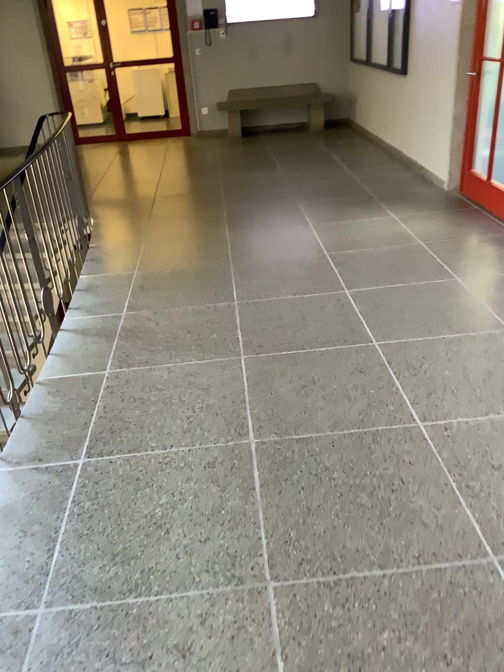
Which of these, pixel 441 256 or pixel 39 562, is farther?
pixel 441 256

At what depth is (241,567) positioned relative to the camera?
5.90 ft

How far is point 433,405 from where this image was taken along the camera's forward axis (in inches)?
96.5

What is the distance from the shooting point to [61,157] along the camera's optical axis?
152 inches

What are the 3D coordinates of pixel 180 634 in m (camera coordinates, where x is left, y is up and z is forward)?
(0.20, -0.84, 1.62)

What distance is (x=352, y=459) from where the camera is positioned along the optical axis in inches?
86.5

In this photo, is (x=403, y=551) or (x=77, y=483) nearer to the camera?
(x=403, y=551)

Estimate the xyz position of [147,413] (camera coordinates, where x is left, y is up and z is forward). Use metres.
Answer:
(0.47, -0.35, 2.57)

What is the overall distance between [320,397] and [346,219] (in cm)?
255

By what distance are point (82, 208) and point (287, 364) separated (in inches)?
85.4

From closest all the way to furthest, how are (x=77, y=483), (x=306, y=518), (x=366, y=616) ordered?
(x=366, y=616) < (x=306, y=518) < (x=77, y=483)

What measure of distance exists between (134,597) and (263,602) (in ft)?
1.29

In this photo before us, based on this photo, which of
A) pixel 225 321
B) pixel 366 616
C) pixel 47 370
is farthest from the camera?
pixel 225 321

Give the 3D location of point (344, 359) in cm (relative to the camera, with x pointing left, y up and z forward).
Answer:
(-46, -12, 284)

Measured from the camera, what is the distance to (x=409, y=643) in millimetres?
1544

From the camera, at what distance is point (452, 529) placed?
186 cm

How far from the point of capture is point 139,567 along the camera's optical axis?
6.00ft

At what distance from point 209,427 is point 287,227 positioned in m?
2.61

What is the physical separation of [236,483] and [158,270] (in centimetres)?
230

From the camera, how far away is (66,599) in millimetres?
1745

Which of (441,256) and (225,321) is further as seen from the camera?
(441,256)

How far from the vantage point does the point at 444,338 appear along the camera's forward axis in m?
2.94

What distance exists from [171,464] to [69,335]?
1394 millimetres
